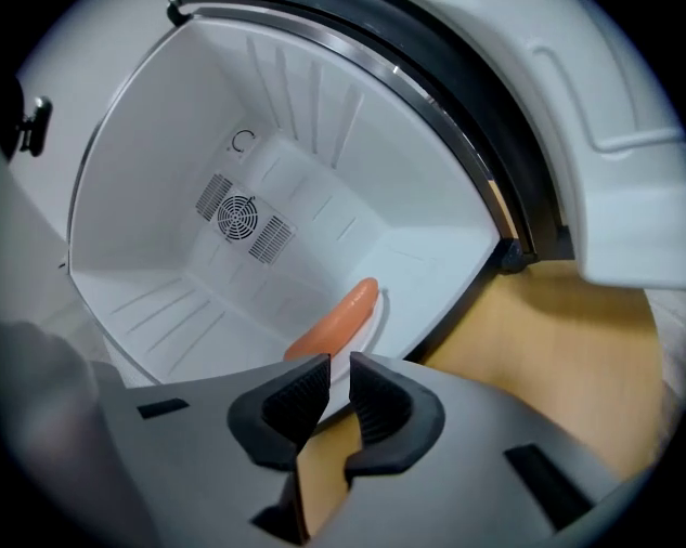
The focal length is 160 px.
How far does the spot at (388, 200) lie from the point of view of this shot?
Around 22.9 centimeters
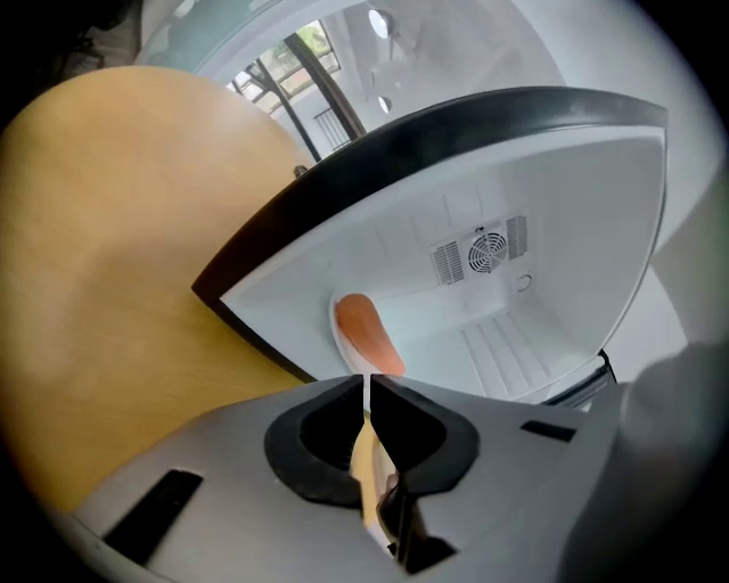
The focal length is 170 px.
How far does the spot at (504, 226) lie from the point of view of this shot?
Around 25.1 centimeters
